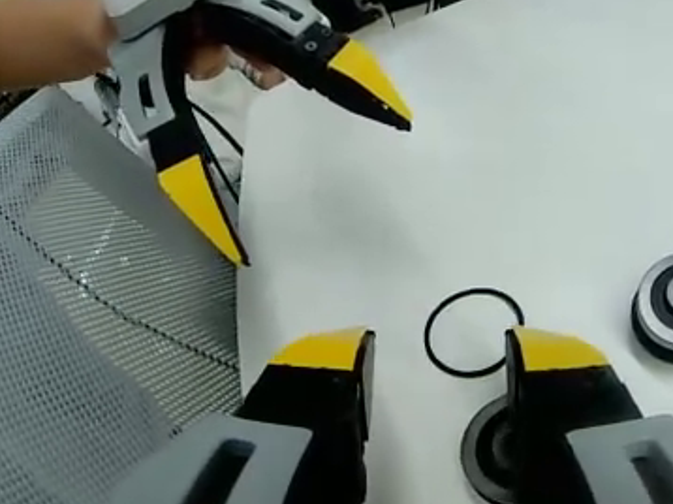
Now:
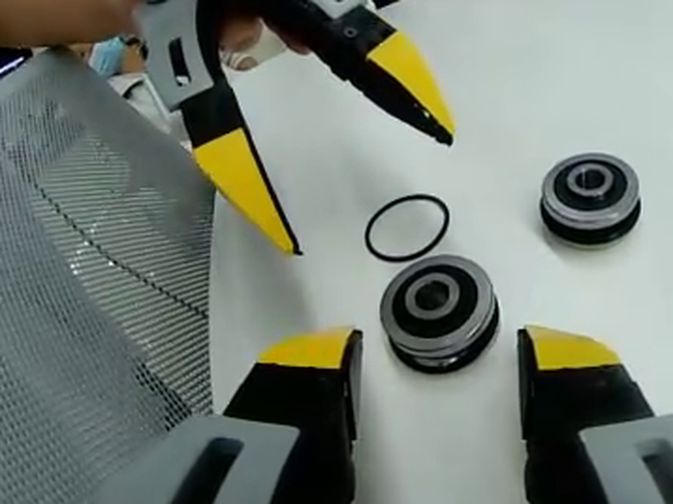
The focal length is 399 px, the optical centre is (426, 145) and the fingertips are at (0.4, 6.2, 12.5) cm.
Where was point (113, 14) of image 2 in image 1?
[94, 53]
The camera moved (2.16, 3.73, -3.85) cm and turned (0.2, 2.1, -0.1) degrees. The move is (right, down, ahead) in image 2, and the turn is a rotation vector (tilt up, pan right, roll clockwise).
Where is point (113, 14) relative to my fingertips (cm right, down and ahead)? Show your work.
In image 1: (94, 53)
Lens distortion: too large to triangulate
Depth ≈ 16.8 cm
Right of the camera ≈ -18.0 cm
Down from the camera ≈ -7.6 cm
From the fingertips = (right, down, depth) - fingertips = (-18.0, -7.6, 16.8) - (0.4, 6.2, 12.5) = (-18.4, -13.8, 4.3) cm
Between the fingers? no
